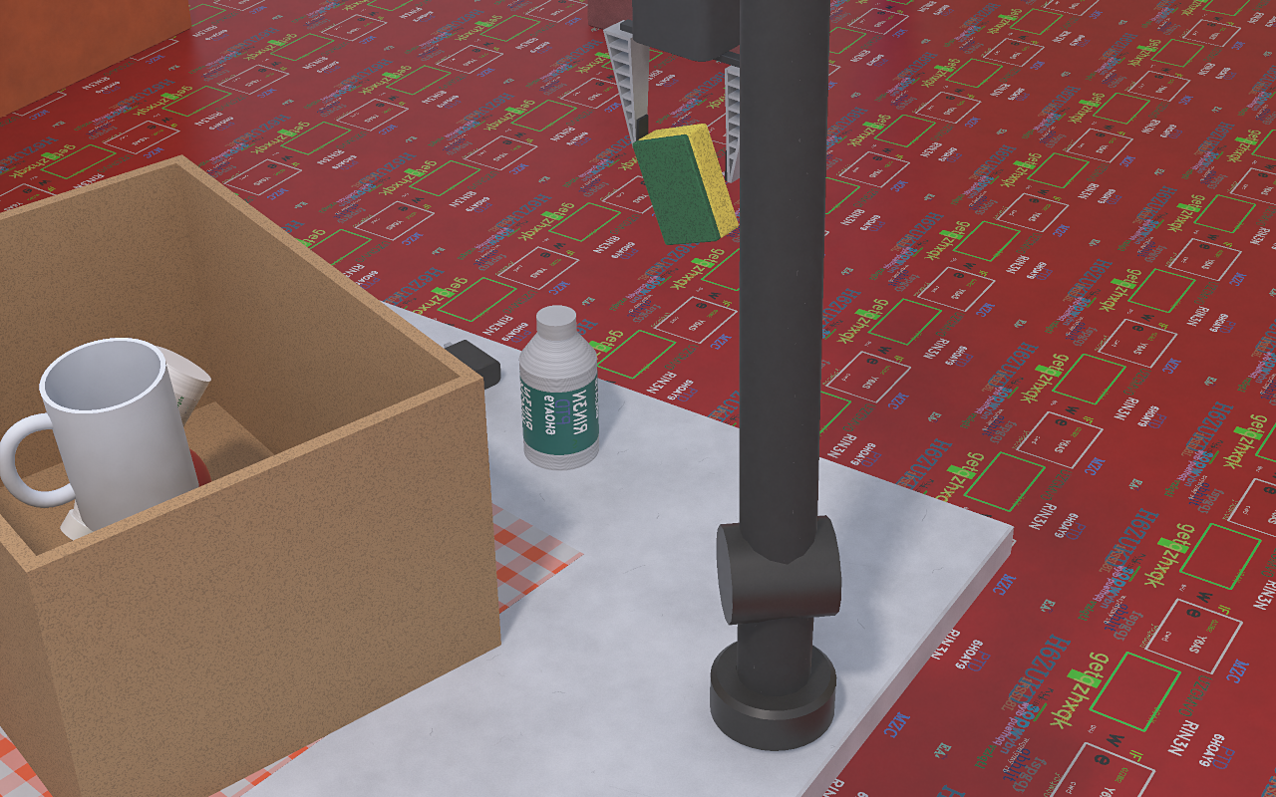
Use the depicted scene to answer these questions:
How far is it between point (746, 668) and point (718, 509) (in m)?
0.238

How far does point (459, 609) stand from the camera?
4.098 feet

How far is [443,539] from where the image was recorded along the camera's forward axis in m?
1.210

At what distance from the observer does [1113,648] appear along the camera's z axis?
7.237 feet

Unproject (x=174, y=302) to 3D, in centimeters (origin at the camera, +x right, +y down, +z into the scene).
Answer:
(-36.2, -7.5, 147.2)

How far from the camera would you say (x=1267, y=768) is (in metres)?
2.042

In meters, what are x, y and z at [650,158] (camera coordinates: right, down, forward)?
(0.010, -0.184, 1.445)

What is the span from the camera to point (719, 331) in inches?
110.07

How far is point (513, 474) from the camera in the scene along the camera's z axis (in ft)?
4.779

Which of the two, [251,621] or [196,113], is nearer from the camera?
[251,621]

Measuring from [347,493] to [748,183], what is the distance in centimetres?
31.2

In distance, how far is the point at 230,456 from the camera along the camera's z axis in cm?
147.5

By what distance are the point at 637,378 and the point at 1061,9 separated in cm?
159.0

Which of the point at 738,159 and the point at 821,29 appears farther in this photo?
the point at 738,159

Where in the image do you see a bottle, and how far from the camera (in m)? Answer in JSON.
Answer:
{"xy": [559, 394], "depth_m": 1.420}

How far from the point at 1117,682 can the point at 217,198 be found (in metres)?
1.251

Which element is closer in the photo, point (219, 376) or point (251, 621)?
point (251, 621)

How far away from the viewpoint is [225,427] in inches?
59.36
